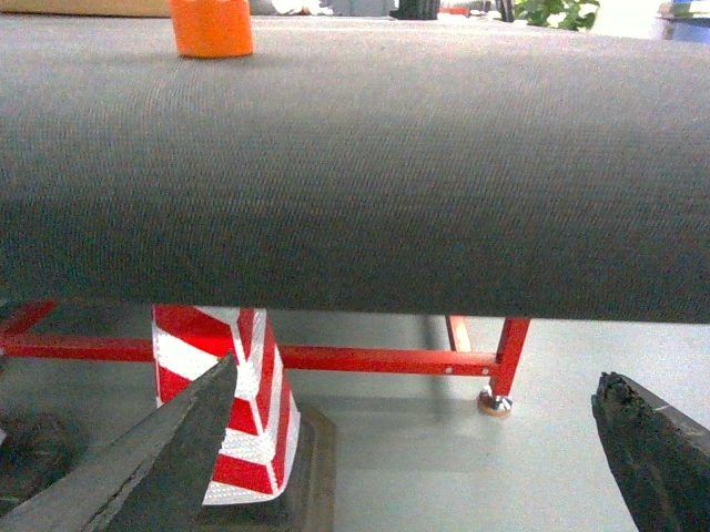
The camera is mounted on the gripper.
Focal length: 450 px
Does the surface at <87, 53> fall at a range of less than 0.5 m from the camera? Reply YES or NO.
YES

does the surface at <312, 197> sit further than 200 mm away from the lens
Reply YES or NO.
NO

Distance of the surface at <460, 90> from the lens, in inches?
7.5

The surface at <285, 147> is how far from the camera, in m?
0.161

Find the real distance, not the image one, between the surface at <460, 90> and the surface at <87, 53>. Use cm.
21.8

